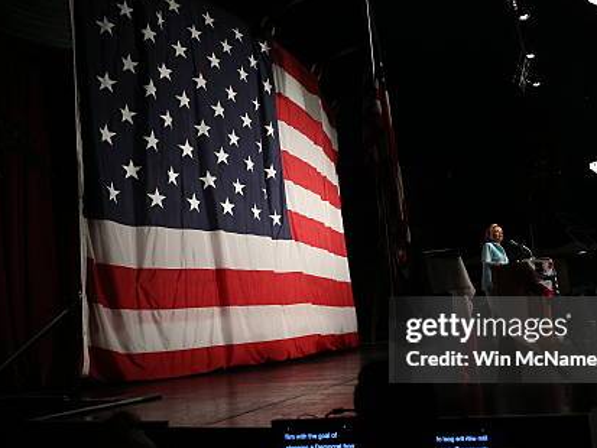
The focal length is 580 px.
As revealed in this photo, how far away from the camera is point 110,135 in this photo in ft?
12.9

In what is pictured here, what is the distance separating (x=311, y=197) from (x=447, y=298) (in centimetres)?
232

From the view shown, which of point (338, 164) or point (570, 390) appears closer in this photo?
point (570, 390)

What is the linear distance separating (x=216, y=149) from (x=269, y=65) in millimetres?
1457

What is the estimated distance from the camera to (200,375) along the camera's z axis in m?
4.47

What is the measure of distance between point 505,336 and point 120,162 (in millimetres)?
3279

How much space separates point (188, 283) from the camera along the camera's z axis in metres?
4.37

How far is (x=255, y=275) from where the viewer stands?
507cm

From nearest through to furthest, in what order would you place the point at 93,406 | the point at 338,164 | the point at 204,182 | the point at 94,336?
the point at 93,406 < the point at 94,336 < the point at 204,182 < the point at 338,164

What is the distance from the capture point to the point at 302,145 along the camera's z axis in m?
6.41

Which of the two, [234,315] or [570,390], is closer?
[570,390]

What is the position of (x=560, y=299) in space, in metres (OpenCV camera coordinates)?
(2.07, 0.60, 4.56)

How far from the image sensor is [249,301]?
4952 millimetres

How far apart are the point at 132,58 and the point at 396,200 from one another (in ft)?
6.98

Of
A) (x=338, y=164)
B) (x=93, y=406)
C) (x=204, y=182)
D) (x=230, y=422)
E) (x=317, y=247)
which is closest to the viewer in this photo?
(x=230, y=422)

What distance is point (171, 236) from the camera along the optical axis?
4.28 m

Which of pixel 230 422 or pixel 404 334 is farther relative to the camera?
pixel 404 334

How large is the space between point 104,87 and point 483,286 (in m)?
3.28

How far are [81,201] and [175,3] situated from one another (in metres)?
1.98

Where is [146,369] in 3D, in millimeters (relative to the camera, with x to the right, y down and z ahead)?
(-1015, 973, 3896)

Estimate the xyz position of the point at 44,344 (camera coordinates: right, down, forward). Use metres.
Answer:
(-1.52, 0.72, 3.50)

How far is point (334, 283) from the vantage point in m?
6.66

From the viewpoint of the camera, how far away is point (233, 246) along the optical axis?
4867 millimetres
